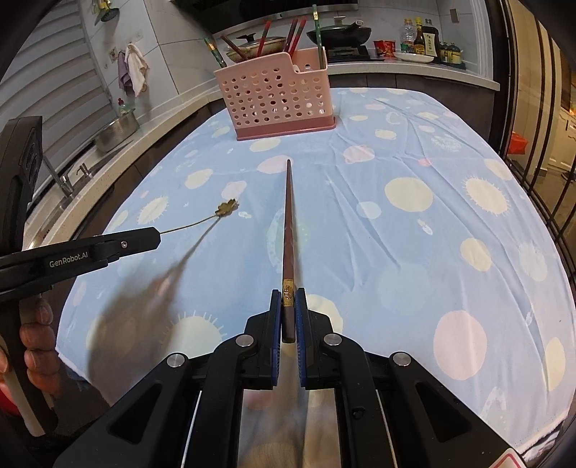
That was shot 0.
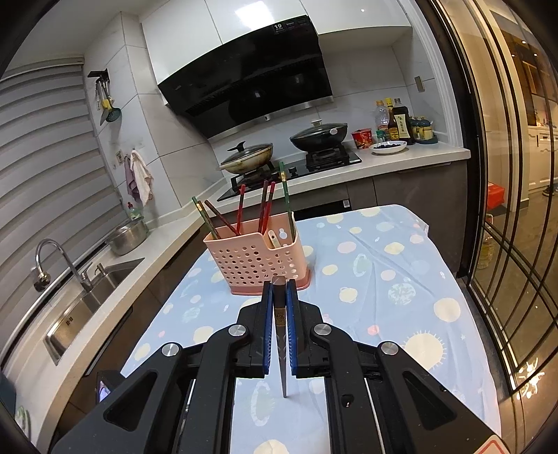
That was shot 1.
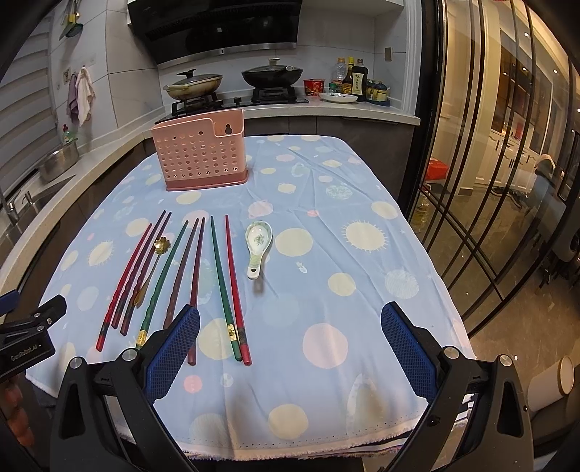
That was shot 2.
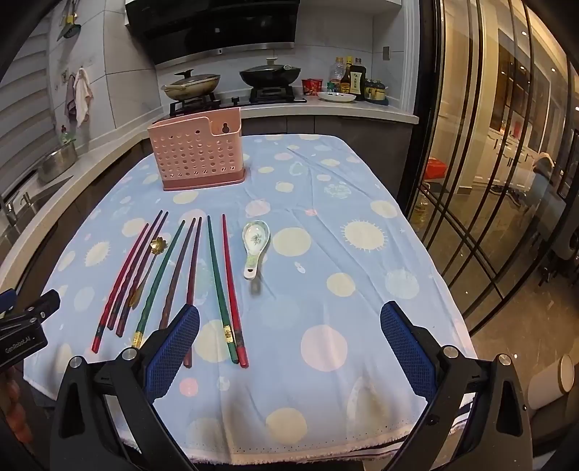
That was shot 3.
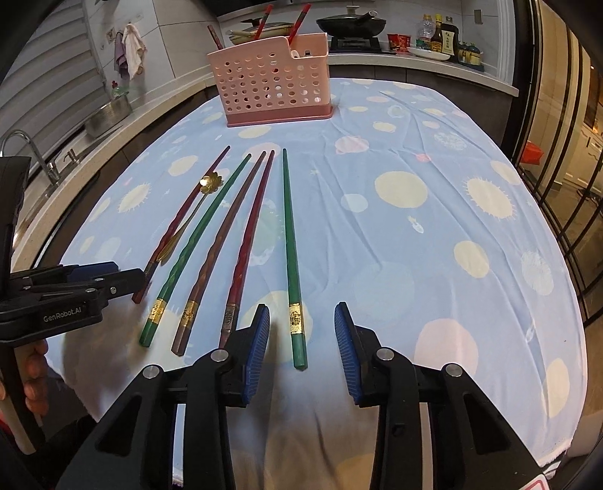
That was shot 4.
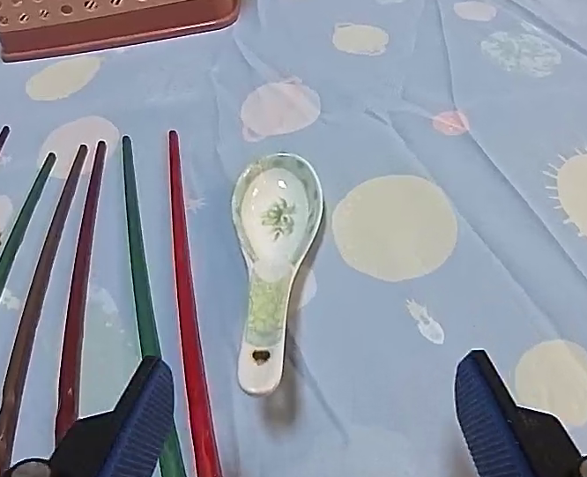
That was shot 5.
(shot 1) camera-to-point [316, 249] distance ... 535 mm.
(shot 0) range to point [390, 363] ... 66 mm.
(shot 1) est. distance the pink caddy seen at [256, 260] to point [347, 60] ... 1396 mm.
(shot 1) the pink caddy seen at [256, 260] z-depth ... 413 mm.
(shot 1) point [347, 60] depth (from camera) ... 1008 mm.
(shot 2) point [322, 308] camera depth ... 237 mm.
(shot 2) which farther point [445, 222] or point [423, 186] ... Point [423, 186].
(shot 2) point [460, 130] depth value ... 690 mm.
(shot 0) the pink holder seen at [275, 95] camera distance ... 303 mm.
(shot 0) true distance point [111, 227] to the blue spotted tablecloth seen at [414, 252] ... 451 mm.
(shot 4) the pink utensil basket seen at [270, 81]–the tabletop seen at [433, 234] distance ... 310 mm.
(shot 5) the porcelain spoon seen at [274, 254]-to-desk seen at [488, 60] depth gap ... 78 mm.
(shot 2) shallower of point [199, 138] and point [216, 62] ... Point [199, 138].
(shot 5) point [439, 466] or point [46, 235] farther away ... Point [46, 235].
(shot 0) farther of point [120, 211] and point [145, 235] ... Point [120, 211].
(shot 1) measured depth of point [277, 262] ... 408 mm.
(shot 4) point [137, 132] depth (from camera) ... 475 mm.
